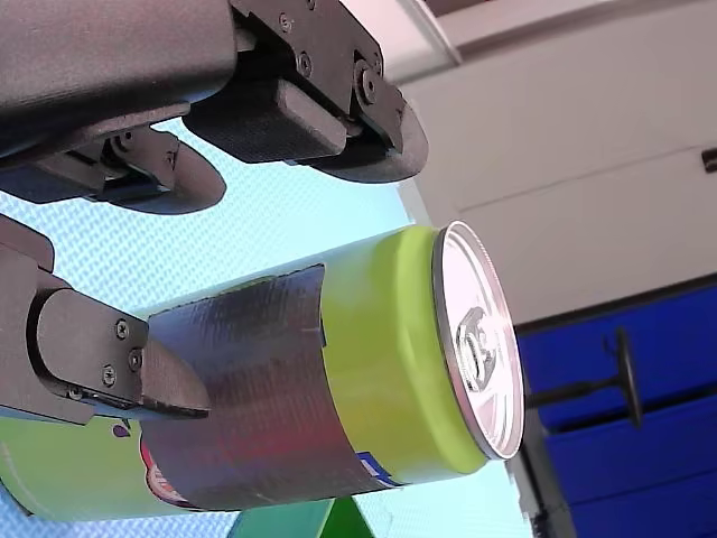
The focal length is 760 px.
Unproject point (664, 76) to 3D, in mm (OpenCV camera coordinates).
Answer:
(1149, -735, 2034)

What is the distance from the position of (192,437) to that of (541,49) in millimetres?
2319

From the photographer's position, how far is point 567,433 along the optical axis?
2.768 meters

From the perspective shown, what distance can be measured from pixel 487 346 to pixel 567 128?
7.541 ft

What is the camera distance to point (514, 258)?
98.29 inches

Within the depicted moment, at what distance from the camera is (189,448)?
0.535ft

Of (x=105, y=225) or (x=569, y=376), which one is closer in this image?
(x=105, y=225)

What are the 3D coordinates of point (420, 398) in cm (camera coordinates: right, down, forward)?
(2.2, 1.7, 14.0)

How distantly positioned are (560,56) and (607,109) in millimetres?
225

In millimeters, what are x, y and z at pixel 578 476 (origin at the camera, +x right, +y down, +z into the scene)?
(1120, 694, 2845)

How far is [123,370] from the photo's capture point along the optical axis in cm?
12.4

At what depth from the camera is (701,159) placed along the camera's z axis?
208.4 centimetres

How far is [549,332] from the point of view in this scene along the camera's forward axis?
8.463ft

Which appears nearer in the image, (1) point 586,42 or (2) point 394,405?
(2) point 394,405

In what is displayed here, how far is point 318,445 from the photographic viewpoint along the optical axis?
151 mm

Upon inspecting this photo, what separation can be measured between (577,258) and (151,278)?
7.654 ft

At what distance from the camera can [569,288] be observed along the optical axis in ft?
8.111

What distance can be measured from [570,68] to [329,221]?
6.616ft

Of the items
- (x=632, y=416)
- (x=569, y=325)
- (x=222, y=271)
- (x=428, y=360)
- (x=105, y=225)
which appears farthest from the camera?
(x=569, y=325)

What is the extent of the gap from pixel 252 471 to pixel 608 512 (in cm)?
312.3

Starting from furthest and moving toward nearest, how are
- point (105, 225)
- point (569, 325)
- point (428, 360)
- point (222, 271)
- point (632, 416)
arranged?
point (569, 325) → point (632, 416) → point (222, 271) → point (105, 225) → point (428, 360)

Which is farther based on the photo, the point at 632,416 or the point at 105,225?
the point at 632,416

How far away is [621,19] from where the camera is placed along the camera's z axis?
80.00 inches
